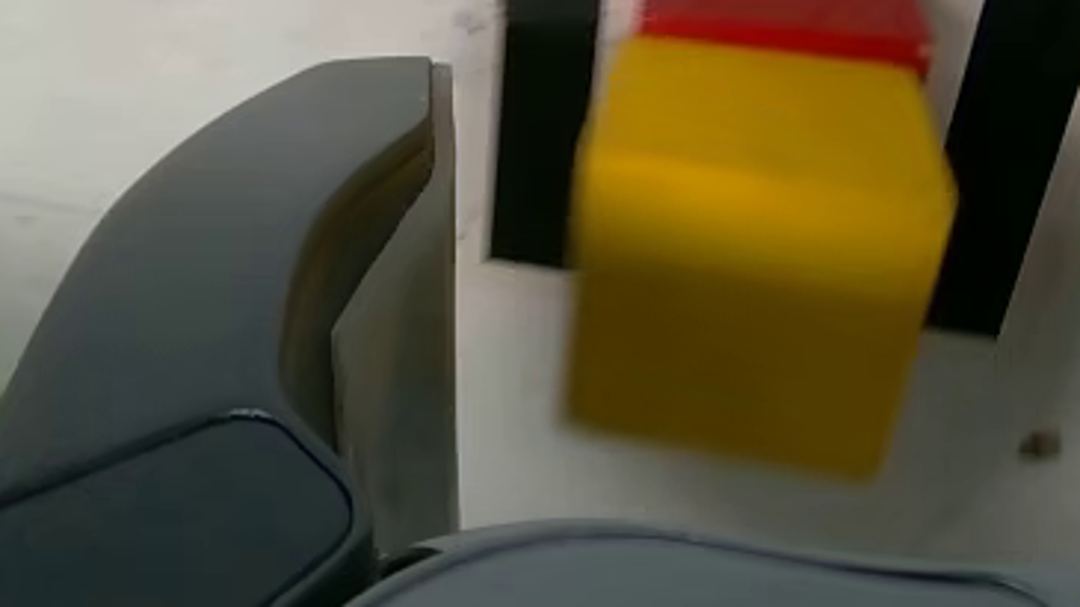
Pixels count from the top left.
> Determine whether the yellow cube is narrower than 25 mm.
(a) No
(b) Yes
(a)
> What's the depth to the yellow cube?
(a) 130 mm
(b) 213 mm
(a)
